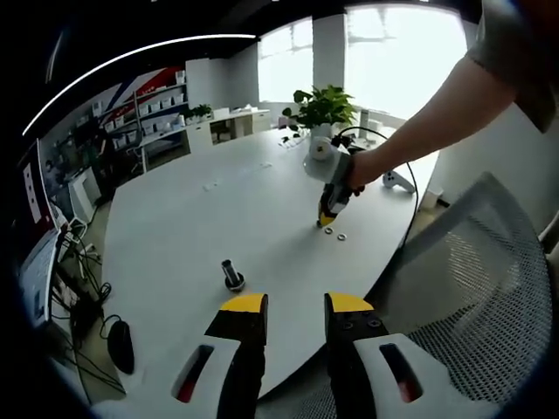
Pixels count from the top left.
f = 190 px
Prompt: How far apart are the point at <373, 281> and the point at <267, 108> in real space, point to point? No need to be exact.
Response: Approx. 4452 millimeters

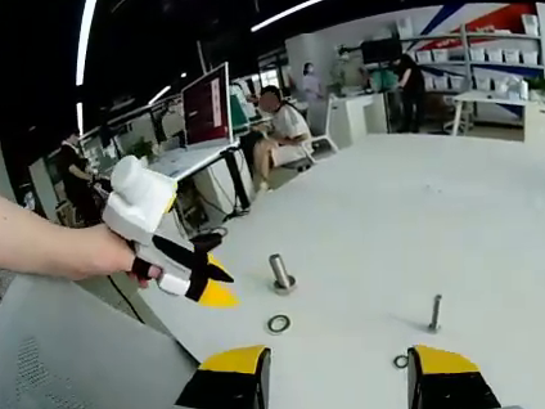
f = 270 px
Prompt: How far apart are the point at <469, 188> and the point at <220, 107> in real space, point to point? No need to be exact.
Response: Approx. 723 millimeters

